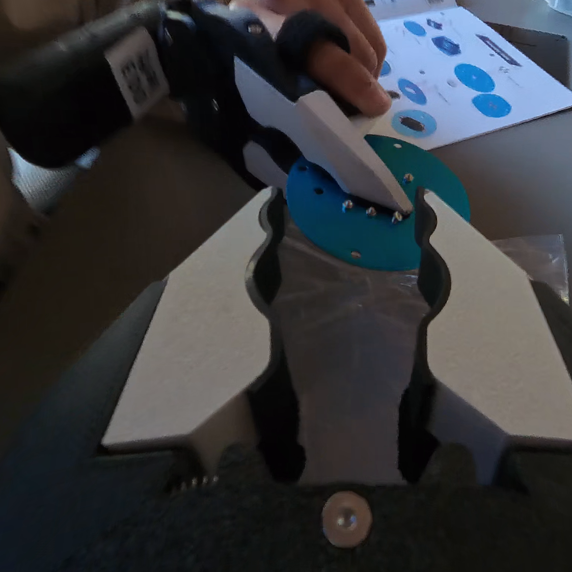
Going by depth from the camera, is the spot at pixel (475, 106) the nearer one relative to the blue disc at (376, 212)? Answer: no
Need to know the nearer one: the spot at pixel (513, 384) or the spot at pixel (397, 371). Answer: spot at pixel (513, 384)
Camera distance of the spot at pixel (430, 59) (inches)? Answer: 14.8
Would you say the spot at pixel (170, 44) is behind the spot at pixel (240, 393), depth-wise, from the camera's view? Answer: yes
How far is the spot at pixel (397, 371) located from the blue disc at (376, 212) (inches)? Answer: 3.8
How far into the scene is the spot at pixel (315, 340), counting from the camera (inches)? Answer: 9.2
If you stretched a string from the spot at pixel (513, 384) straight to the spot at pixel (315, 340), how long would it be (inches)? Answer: 6.7
